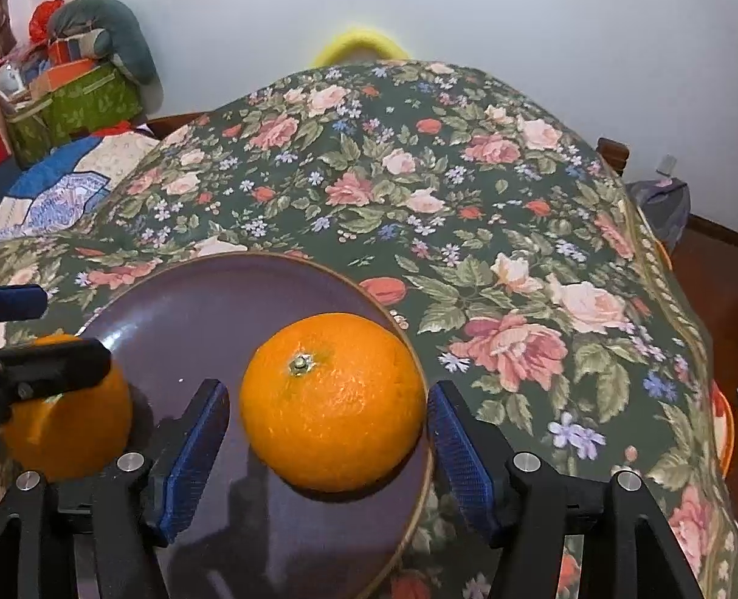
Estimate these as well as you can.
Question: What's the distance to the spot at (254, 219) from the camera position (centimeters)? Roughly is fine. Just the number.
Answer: 32

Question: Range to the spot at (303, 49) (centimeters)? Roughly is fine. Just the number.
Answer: 109

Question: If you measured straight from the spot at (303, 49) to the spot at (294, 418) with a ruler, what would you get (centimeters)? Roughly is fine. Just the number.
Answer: 136

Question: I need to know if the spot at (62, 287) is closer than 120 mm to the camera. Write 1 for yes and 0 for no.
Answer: 0

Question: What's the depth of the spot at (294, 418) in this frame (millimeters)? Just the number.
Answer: 106

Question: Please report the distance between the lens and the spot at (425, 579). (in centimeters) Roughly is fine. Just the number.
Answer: 11

